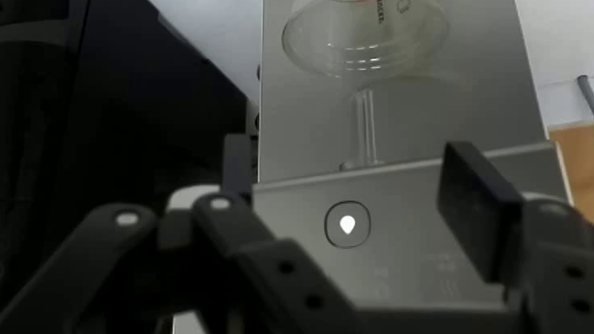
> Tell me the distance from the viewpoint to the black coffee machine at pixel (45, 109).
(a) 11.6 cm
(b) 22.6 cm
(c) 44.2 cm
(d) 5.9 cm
c
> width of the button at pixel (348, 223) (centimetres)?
2.0 cm
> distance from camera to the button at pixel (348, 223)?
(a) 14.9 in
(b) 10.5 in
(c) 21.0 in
b
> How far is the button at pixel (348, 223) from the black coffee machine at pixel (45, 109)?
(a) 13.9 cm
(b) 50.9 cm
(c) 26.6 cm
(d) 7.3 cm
c
